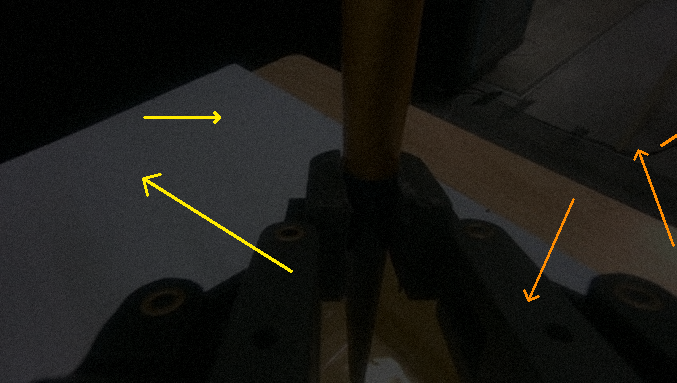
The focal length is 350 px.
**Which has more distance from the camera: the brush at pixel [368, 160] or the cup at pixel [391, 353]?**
the cup

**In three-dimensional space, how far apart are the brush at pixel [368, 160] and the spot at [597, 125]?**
~170.5 centimetres

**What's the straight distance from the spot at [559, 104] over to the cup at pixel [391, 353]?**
~167.9 centimetres

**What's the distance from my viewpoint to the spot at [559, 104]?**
~151.2 centimetres

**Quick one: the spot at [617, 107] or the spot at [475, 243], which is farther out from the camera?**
the spot at [617, 107]

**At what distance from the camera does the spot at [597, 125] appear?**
~140.1 centimetres

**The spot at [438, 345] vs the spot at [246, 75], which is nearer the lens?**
the spot at [438, 345]

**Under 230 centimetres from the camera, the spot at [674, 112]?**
yes

